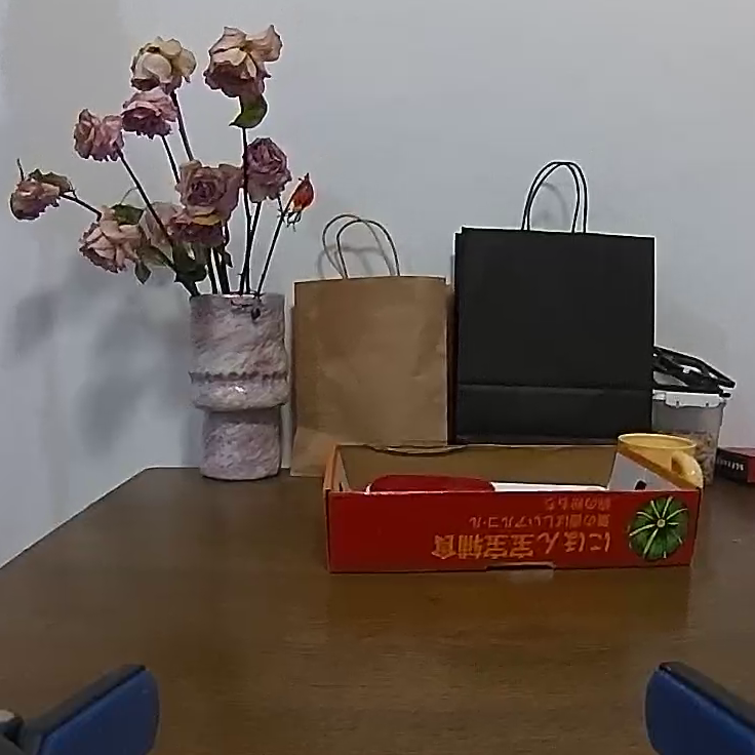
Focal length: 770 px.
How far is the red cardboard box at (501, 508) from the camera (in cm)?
67.3
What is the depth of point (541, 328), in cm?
94.4
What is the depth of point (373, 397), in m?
1.00
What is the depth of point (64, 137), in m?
0.99
